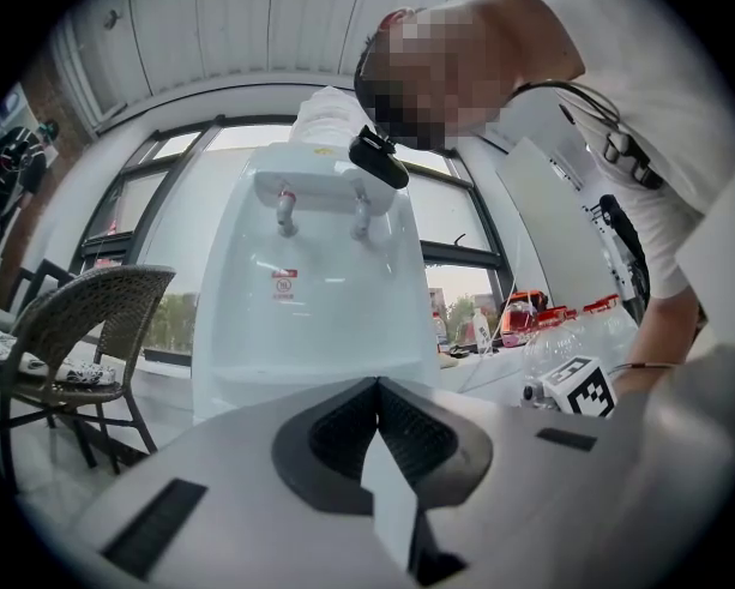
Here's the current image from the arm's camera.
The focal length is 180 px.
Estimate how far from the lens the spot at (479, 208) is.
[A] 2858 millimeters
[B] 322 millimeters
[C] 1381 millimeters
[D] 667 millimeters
C
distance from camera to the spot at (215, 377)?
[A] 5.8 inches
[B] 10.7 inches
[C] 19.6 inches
A
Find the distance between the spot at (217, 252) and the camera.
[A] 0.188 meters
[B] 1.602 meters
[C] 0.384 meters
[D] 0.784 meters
A
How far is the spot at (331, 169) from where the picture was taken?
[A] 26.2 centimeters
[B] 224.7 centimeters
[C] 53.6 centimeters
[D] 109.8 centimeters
A
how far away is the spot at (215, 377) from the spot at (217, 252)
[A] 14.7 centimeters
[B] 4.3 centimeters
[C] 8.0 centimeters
A
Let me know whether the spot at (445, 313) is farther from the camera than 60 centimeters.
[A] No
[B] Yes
B
